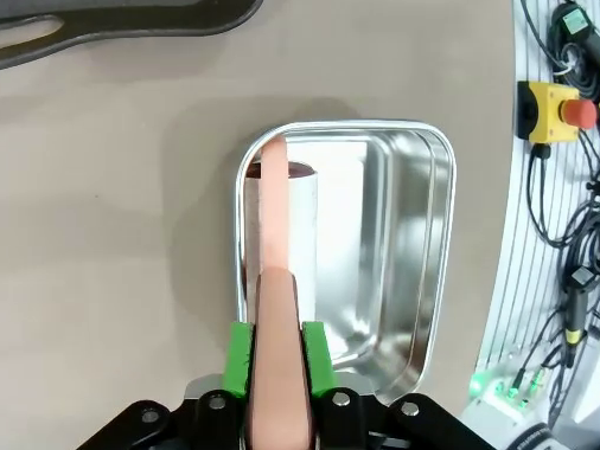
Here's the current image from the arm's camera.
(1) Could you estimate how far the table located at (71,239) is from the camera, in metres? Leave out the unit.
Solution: 0.214
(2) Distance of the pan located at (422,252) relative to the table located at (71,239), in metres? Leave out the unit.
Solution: 0.210
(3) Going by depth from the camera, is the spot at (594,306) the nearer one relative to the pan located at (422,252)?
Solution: no
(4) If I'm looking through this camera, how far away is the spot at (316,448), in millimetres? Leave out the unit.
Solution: 103
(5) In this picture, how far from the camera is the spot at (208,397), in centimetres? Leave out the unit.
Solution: 10.7
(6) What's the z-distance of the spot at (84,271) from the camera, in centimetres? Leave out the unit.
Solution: 22.2
